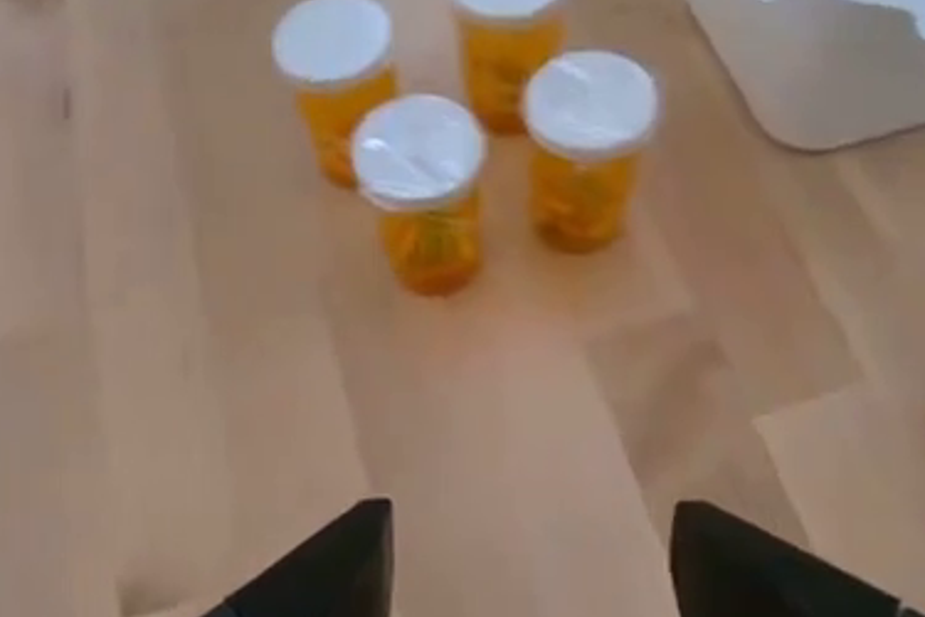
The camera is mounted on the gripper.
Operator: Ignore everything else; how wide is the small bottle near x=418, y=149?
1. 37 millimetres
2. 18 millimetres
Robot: 1. 37 millimetres
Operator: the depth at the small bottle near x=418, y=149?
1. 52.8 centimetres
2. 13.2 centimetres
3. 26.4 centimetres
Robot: 3. 26.4 centimetres
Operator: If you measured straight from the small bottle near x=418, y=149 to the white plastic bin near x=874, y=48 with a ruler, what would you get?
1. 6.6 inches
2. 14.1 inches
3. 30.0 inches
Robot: 1. 6.6 inches
